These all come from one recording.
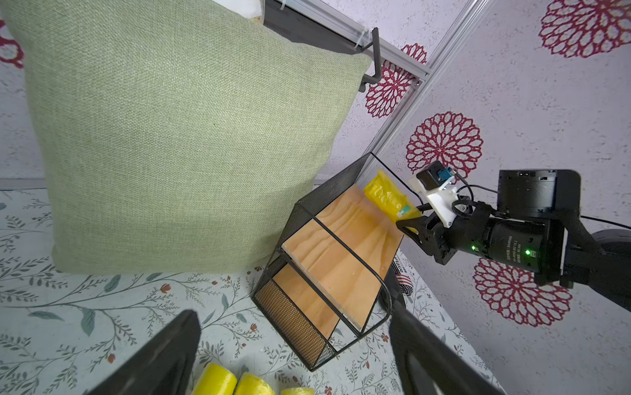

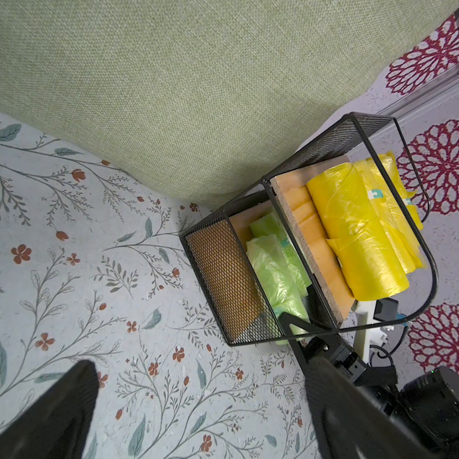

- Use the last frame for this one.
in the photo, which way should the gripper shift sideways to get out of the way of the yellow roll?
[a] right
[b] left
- b
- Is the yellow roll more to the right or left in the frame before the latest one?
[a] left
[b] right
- a
